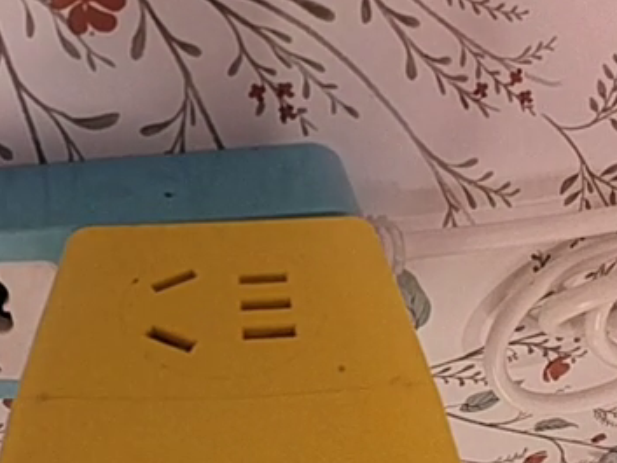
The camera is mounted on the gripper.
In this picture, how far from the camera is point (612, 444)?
approximately 24.0 cm
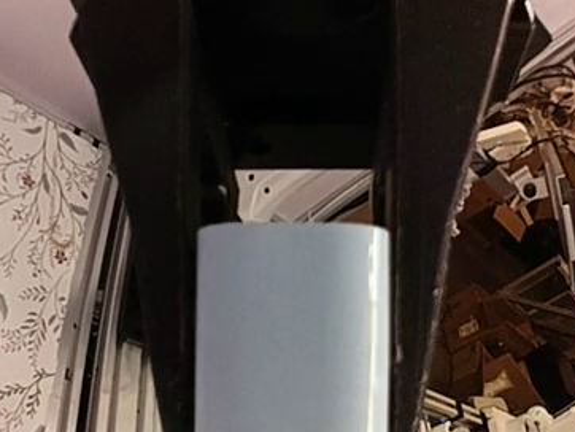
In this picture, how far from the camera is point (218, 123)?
approximately 11.2 cm
